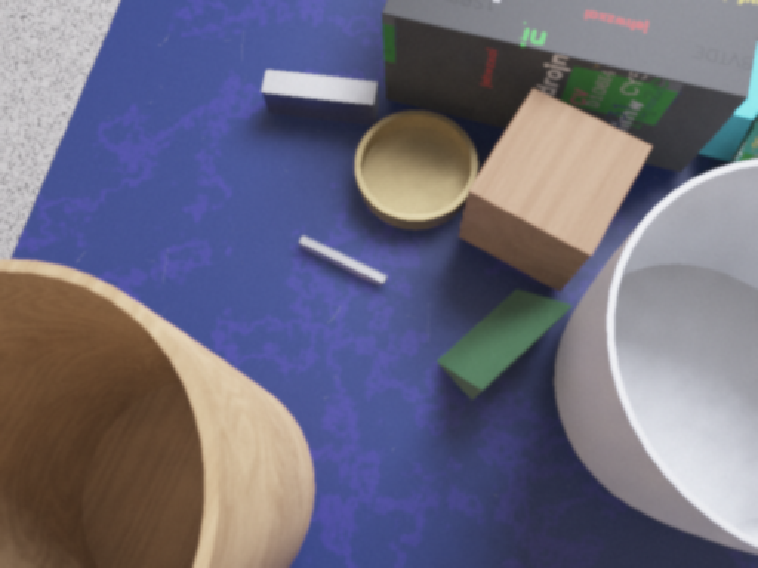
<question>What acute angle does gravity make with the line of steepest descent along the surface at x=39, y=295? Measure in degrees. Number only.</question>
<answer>0</answer>
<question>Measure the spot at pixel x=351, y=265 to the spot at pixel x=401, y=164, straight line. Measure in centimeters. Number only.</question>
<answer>7.0</answer>
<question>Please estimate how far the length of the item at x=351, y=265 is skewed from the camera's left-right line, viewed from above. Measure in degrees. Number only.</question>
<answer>28</answer>
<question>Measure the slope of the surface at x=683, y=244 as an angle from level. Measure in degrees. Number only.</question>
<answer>85</answer>
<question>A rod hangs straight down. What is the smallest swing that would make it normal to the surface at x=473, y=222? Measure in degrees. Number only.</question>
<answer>90</answer>
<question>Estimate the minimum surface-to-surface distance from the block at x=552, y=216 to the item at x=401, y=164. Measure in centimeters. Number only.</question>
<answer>0.6</answer>
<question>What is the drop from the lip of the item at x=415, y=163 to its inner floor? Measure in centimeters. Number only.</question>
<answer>1.2</answer>
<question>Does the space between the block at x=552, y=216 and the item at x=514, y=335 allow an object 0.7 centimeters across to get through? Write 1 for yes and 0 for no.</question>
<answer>1</answer>
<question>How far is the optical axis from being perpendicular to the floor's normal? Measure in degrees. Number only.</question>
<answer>73</answer>
